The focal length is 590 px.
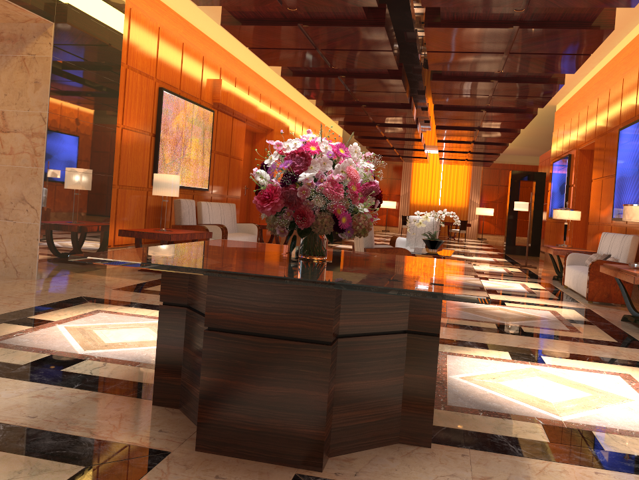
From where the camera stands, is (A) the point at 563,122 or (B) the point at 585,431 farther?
(A) the point at 563,122

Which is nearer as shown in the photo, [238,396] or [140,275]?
[238,396]

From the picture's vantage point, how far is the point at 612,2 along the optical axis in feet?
19.2

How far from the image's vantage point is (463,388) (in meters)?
3.51

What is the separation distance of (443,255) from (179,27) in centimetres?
539

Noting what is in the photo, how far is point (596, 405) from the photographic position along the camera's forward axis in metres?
3.38

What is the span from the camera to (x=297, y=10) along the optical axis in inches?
280

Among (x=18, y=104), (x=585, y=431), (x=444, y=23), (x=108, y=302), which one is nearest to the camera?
(x=585, y=431)

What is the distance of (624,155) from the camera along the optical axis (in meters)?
8.86

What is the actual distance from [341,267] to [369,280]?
1.32 ft

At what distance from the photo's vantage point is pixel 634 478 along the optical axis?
7.99ft

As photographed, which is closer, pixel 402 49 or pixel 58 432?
pixel 58 432

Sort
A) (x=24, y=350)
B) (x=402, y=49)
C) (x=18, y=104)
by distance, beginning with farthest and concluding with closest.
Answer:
1. (x=402, y=49)
2. (x=18, y=104)
3. (x=24, y=350)

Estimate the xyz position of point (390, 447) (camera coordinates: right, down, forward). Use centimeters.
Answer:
(31, 89, 257)

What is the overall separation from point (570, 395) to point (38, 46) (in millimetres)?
6042

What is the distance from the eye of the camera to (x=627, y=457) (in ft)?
8.71

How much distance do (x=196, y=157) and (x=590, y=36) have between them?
625 centimetres

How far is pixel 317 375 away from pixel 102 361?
1.80 m

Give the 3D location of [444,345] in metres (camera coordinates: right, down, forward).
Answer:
(0.98, 0.82, 4.63)

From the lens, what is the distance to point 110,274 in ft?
23.5

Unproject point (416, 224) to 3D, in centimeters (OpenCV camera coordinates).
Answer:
(139, -23, 847)

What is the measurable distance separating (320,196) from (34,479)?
61.5 inches

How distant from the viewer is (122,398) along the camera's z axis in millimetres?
2922
